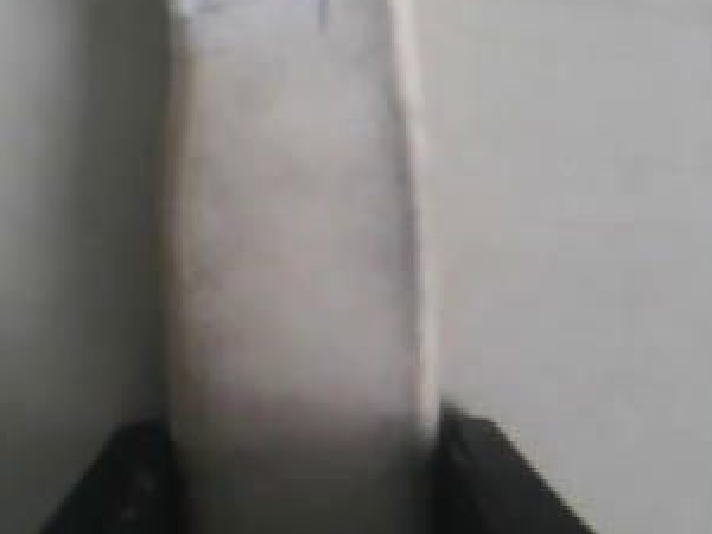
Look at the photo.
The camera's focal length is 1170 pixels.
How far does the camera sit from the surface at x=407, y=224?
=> 10.6 cm
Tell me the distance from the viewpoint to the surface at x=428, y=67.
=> 11.2 cm
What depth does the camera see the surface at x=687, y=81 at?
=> 11.5 cm
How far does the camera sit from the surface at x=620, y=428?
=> 12.7 cm
